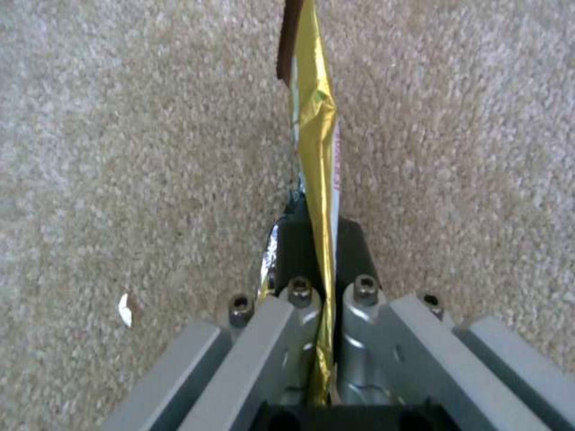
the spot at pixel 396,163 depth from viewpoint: 13.7 cm.
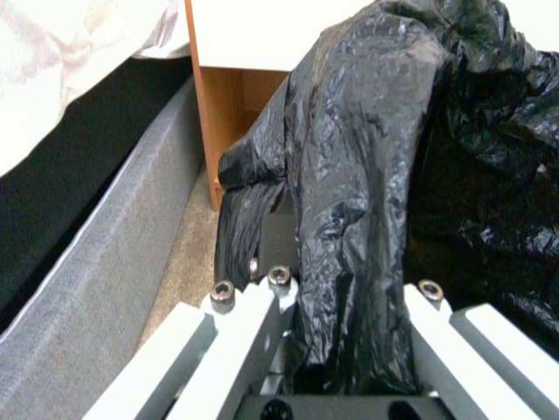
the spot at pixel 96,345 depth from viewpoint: 39.0 cm.
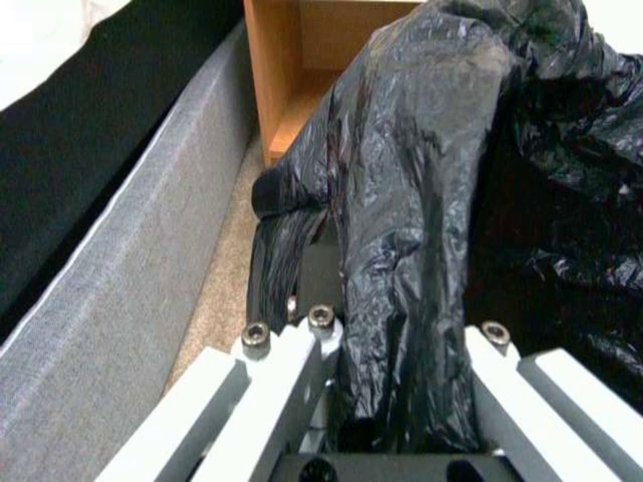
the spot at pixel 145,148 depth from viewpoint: 44.3 cm.
